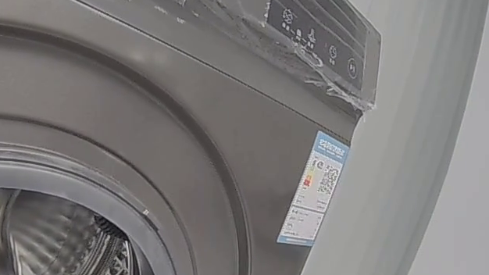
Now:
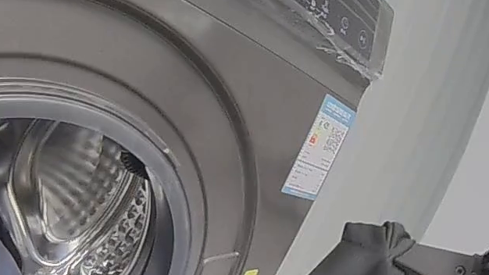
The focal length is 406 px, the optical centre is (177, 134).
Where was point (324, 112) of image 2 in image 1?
[317, 150]
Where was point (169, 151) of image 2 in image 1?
[148, 212]
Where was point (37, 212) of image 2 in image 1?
[11, 273]
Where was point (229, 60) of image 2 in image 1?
[210, 103]
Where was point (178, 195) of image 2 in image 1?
[162, 260]
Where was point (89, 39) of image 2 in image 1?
[48, 90]
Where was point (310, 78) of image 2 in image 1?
[300, 115]
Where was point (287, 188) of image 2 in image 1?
[283, 237]
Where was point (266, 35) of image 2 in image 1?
[250, 72]
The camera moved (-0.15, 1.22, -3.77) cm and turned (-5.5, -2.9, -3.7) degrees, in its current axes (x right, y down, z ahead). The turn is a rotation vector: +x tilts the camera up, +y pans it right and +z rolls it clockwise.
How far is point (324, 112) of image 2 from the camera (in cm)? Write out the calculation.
Same point in image 1: (317, 150)
Lens distortion: too large to triangulate
Estimated depth ≈ 39.8 cm
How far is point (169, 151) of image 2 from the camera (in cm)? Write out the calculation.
Same point in image 1: (148, 212)
Lens distortion: small
Without the rotation = (148, 212) rotated by (5.5, 2.9, 3.7) degrees = (165, 171)
Shift in y = 171 − 151 = 20 px
Pixels from centre = 171 − 134 = 37 px
Depth = (focal length × move down − pixels from centre × move ahead) / shift = (406 × 1.22 − 37 × (-3.77)) / 20 = (495.32 − (-139.49)) / 20 = 634.81 / 20 = 31.7 cm
